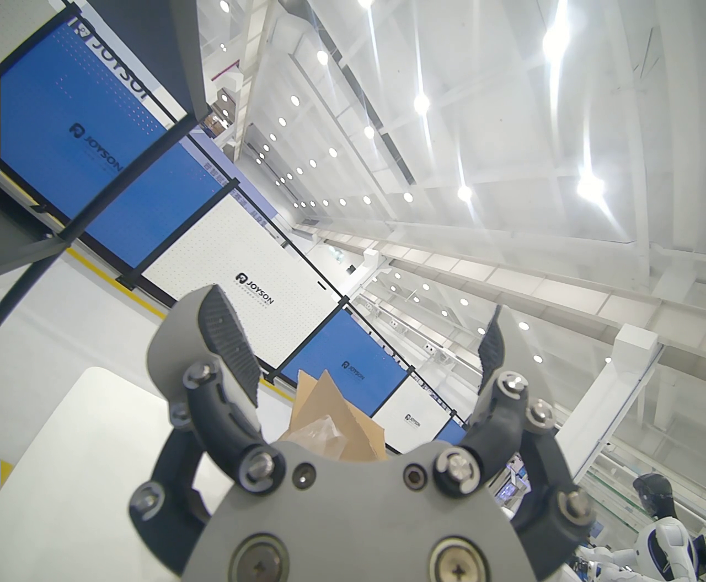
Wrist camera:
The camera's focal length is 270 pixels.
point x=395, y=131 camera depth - 8.59 meters
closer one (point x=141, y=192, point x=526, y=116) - point x=141, y=192
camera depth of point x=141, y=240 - 1.95 meters
